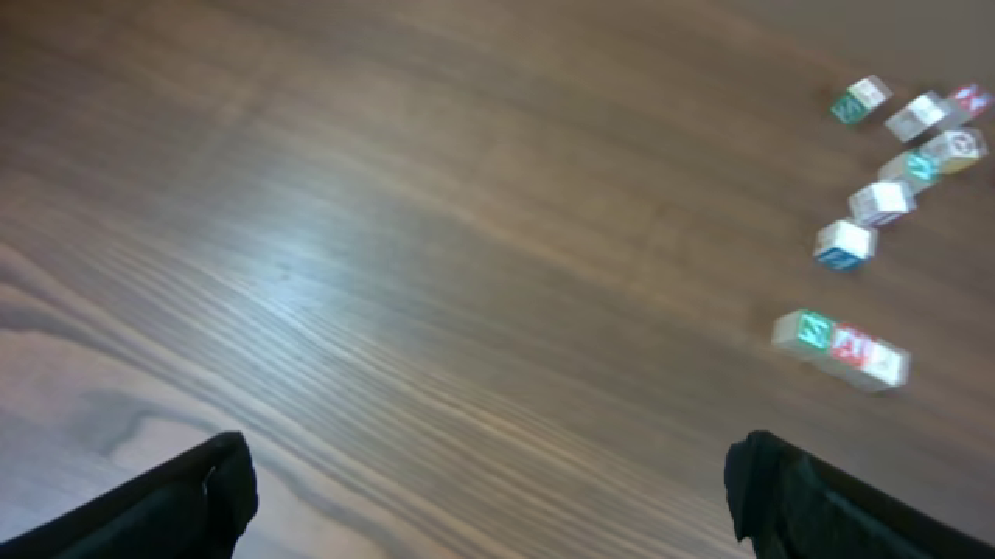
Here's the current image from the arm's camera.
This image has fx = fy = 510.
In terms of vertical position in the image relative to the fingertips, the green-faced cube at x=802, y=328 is further up.
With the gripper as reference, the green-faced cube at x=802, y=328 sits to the right.
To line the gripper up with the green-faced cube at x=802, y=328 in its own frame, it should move 24.5 cm to the right and 14.1 cm down.
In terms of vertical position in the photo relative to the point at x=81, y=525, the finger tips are further up.
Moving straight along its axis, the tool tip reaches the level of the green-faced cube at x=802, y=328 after 27.7 cm.
